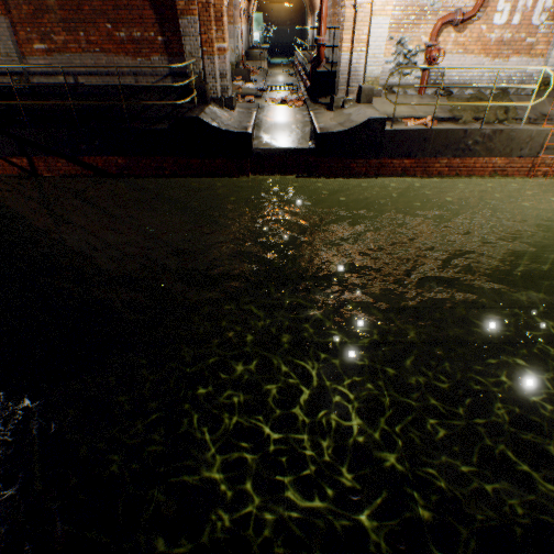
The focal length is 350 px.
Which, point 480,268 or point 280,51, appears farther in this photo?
point 280,51

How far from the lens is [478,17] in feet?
31.2

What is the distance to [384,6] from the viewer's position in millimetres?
9228

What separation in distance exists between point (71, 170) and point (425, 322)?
10839 mm

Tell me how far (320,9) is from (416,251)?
23.2 feet

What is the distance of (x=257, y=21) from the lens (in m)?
28.6

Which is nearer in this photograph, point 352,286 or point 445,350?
point 445,350

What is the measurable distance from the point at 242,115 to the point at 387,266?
6.38 meters

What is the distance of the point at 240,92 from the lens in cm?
1417

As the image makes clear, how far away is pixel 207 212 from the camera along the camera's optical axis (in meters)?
10.3

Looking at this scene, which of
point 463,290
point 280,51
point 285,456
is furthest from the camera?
point 280,51

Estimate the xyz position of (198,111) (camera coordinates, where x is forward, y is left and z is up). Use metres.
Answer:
(9.31, 2.04, 4.27)

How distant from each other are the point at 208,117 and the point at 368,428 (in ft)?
28.0

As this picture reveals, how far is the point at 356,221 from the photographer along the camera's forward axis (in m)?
10.4

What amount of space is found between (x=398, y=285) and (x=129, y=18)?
35.0 ft

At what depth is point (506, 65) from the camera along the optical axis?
33.2 ft

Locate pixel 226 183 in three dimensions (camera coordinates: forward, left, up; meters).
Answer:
(9.77, 1.37, 2.56)

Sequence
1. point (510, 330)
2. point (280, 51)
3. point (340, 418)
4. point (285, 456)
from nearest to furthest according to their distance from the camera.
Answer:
point (285, 456)
point (340, 418)
point (510, 330)
point (280, 51)

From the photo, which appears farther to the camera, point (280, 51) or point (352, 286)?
point (280, 51)

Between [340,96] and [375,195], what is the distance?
326 centimetres

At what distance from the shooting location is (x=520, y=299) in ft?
35.8

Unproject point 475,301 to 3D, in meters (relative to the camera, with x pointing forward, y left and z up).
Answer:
(10.86, -6.16, -0.78)

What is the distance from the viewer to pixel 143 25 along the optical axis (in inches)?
381
